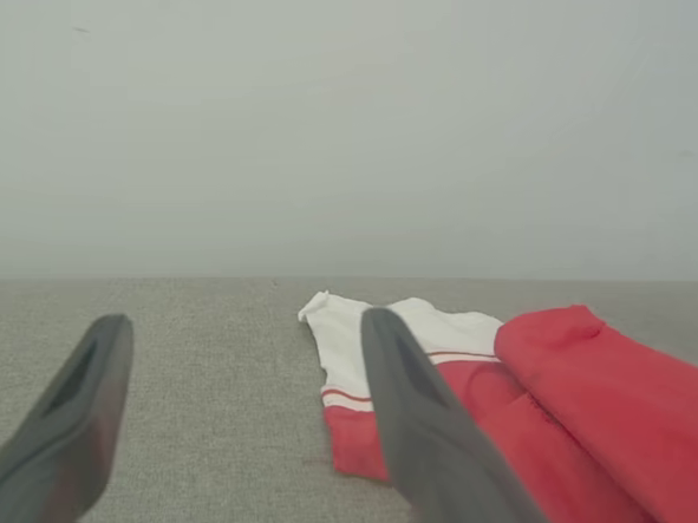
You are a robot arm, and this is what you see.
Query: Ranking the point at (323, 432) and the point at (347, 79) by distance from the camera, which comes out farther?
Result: The point at (347, 79).
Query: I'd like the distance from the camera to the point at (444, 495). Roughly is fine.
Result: About 74 mm.
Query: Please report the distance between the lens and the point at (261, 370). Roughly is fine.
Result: About 342 mm.
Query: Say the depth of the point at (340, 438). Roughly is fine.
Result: About 276 mm.
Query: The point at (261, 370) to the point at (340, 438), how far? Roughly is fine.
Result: About 84 mm.
